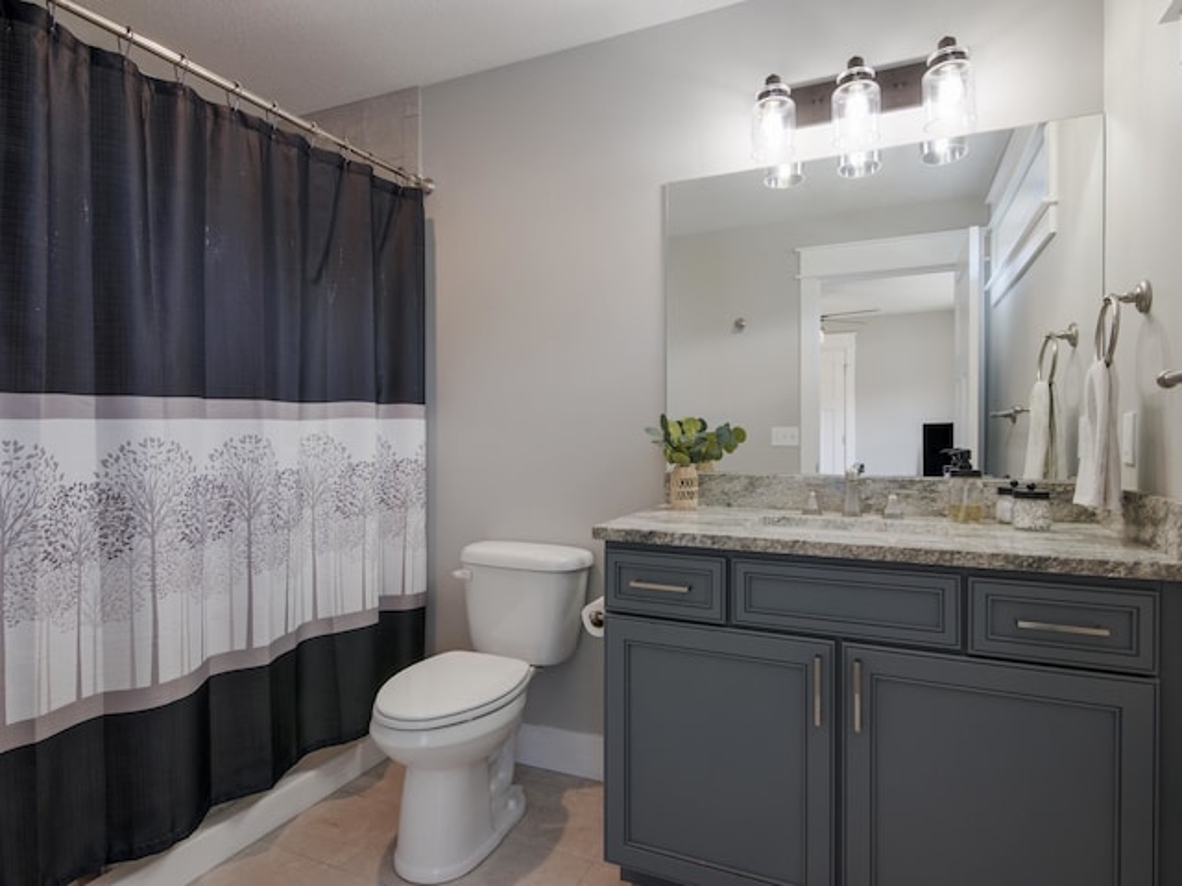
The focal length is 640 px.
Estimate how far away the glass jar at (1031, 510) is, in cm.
158.9
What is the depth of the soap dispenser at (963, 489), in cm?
174.4
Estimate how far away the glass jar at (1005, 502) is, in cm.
169.6
